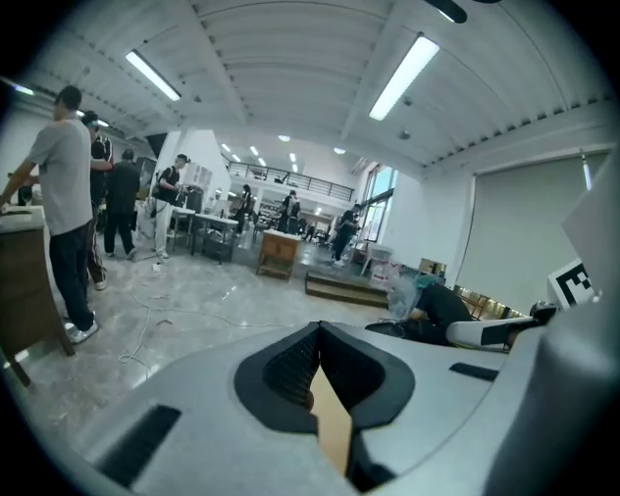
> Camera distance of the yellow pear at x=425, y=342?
Can't see any yellow pear
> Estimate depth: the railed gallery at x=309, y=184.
4.96 metres
